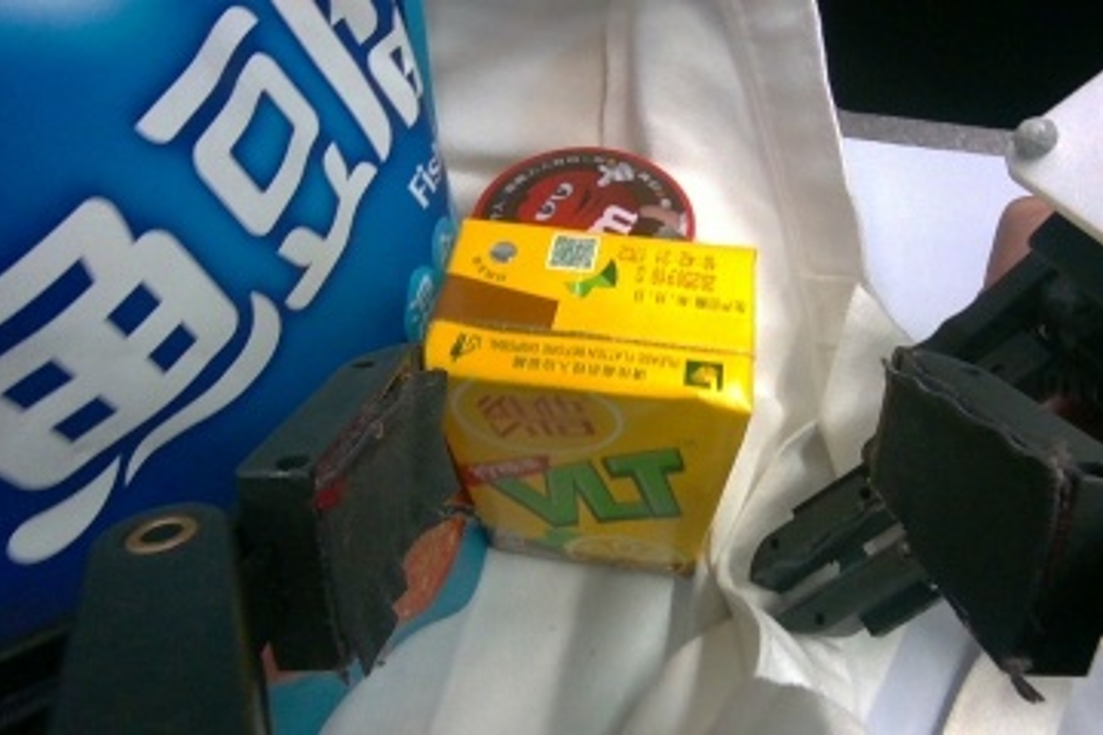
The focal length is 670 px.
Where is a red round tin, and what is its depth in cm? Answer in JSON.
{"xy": [583, 191], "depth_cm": 19.2}
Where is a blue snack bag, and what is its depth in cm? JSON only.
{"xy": [142, 277], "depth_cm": 8.1}
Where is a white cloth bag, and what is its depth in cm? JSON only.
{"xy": [681, 93], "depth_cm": 20.9}
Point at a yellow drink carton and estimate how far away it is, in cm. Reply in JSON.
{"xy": [595, 414], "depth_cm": 12.9}
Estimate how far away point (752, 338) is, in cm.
12.6
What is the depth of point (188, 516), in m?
0.066
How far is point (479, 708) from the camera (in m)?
0.187
